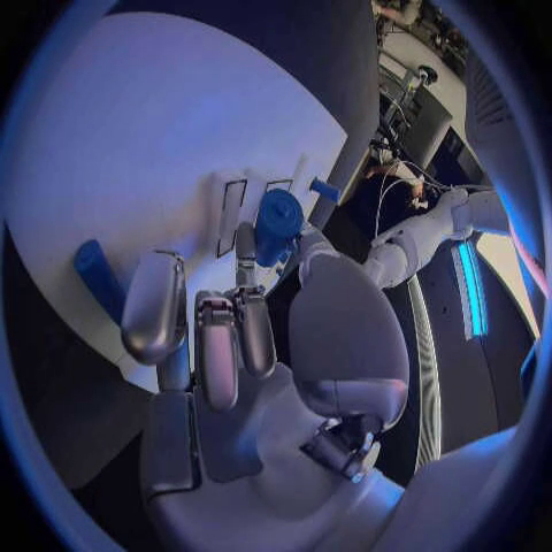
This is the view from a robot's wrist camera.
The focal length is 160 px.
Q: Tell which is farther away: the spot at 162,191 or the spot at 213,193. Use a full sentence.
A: Given the spot at 162,191 and the spot at 213,193, the farther one from the lens is the spot at 213,193.
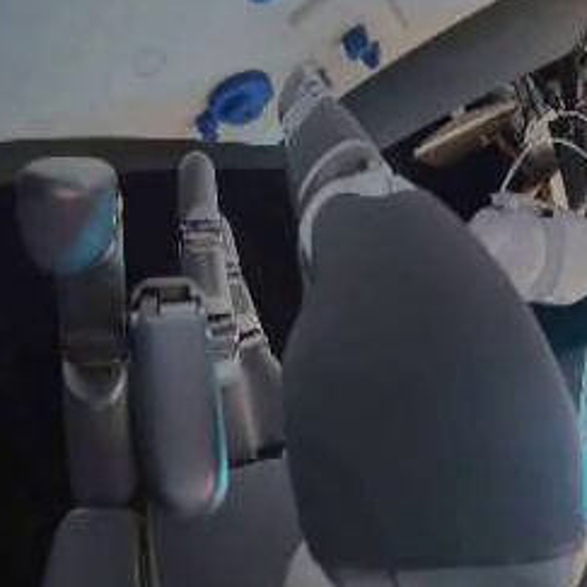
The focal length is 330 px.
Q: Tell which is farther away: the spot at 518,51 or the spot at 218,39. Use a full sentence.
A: Given the spot at 518,51 and the spot at 218,39, the farther one from the lens is the spot at 518,51.
